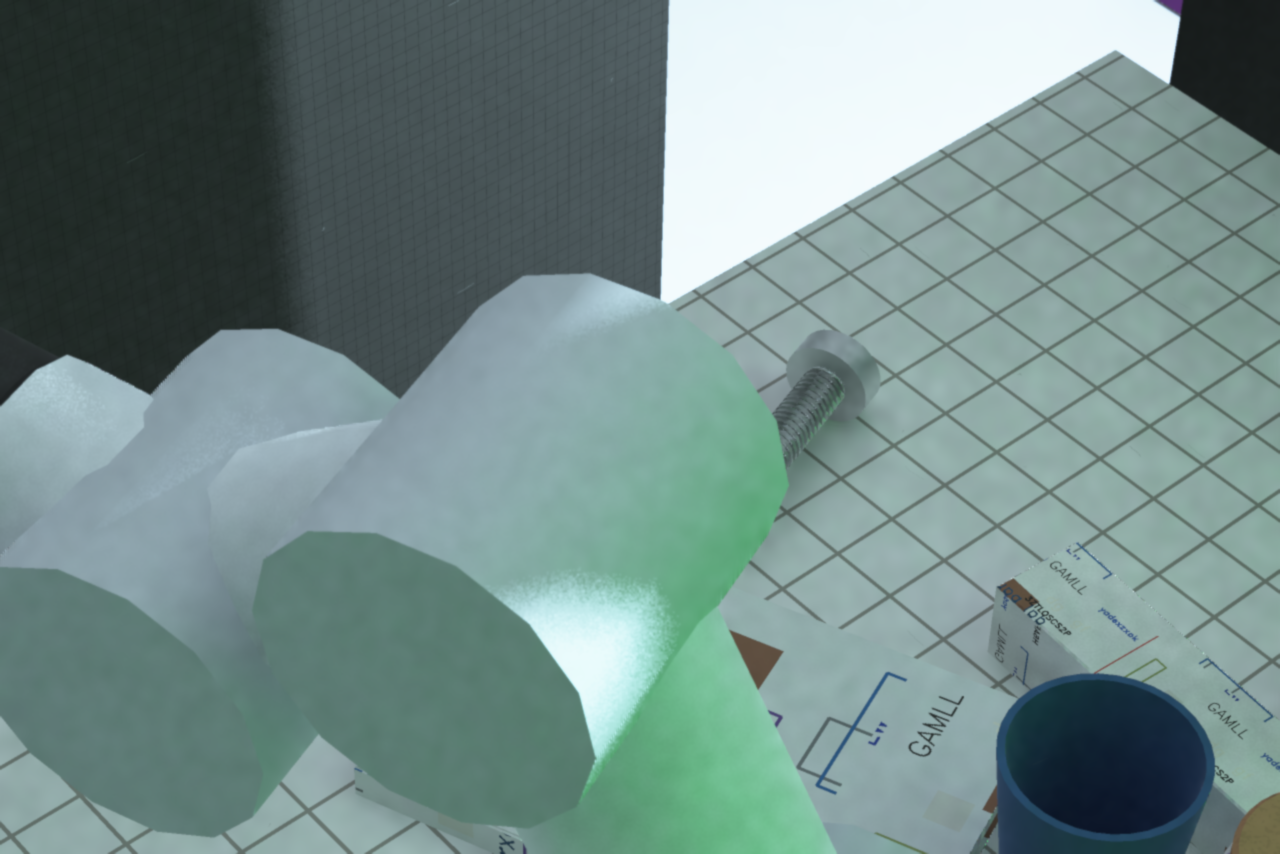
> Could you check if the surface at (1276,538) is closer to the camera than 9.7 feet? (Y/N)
Y
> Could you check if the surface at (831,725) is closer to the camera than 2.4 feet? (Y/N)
N
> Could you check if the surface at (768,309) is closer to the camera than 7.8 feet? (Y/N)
Y
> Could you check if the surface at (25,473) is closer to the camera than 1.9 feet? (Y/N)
N
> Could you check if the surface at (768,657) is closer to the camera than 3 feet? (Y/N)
N
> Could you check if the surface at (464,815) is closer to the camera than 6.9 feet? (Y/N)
Y
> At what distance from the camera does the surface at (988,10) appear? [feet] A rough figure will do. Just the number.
9
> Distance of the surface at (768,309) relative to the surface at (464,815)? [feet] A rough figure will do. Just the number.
2
